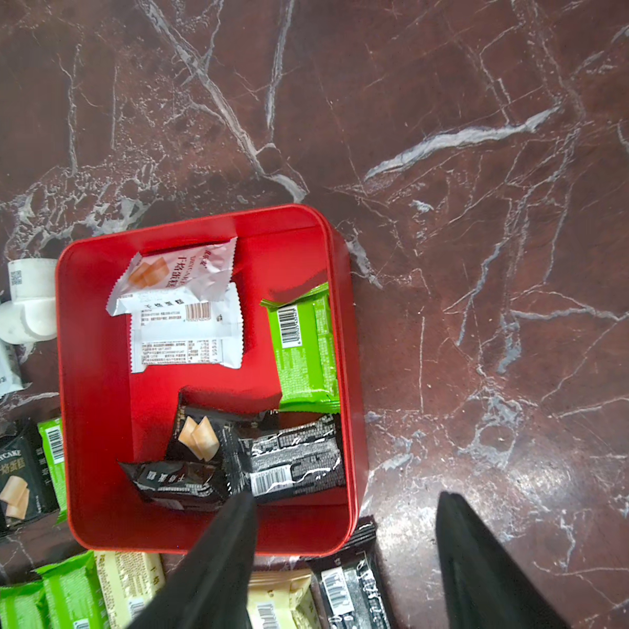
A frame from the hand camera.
Question: If someone behind the camera can't find the green packet at column 298, row 320, should I say check to the left or right of the white cookie packet at column 186, row 333?
Answer: right

Question: If we keep only the pixel columns to the left of the white cookie packet at column 186, row 333's center, is the green packet at column 298, row 320's center kept?
Answer: no

